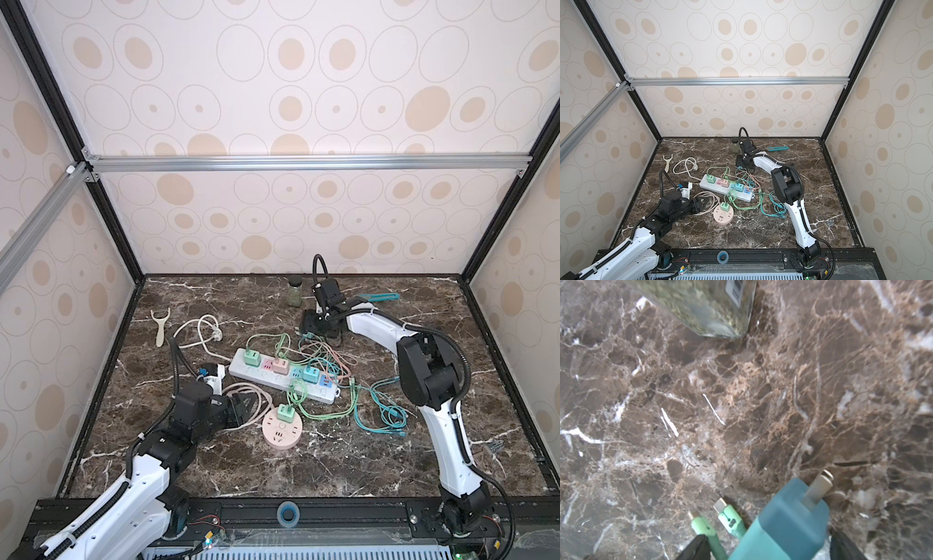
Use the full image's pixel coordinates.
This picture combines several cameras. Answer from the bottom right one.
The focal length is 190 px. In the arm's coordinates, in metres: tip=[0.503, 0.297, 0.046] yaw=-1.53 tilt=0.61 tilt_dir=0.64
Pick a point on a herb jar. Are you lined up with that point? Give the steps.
Herb jar: pixel (700, 299)
Going straight down, the gripper lands at: (768, 543)
Error right in the image ≈ -0.026 m
Error up in the image ≈ 0.111 m
Image right, in the arm's axes = (cos(yaw), sin(yaw)) = (cos(-1.53), sin(-1.53)) = (0.041, -0.999)
Image up, in the arm's axes = (-sin(yaw), cos(yaw)) = (0.999, 0.041)
Move = error right × image right + error up × image up = -0.026 × (0.041, -0.999) + 0.111 × (0.999, 0.041) = (0.110, 0.031) m
Target = tip + move = (0.503, 0.297) + (0.110, 0.031) = (0.613, 0.328) m
Length of the move = √(0.110² + 0.031²) = 0.114 m
Lined up (within 0.02 m)? 0.114 ≥ 0.02, so no
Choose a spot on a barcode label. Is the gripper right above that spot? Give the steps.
Barcode label: pixel (736, 285)
Going straight down, the gripper lands at: (768, 543)
Error right in the image ≈ -0.017 m
Error up in the image ≈ 0.127 m
Image right, in the arm's axes = (cos(yaw), sin(yaw)) = (cos(-1.53), sin(-1.53)) = (0.041, -0.999)
Image up, in the arm's axes = (-sin(yaw), cos(yaw)) = (0.999, 0.041)
Move = error right × image right + error up × image up = -0.017 × (0.041, -0.999) + 0.127 × (0.999, 0.041) = (0.126, 0.022) m
Target = tip + move = (0.503, 0.297) + (0.126, 0.022) = (0.629, 0.319) m
Length of the move = √(0.126² + 0.022²) = 0.128 m
Lined up (within 0.02 m)? 0.128 ≥ 0.02, so no
